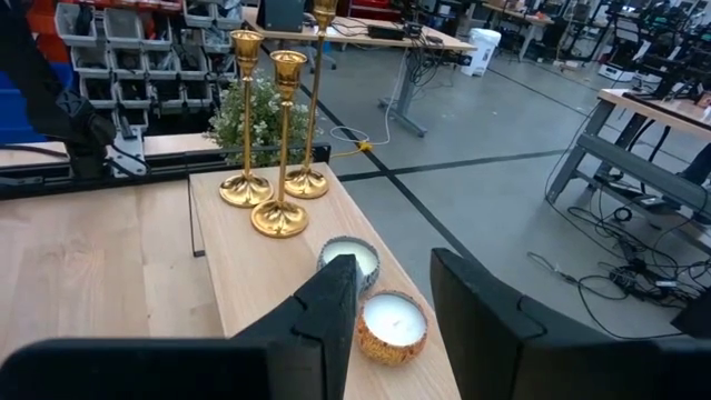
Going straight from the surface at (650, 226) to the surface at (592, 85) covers 4.17 m.
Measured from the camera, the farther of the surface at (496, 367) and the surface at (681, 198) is the surface at (681, 198).
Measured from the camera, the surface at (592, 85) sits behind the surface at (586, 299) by 3.87 m.
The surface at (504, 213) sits 2.38 m from the camera.
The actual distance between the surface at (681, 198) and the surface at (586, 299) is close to 0.81 m.
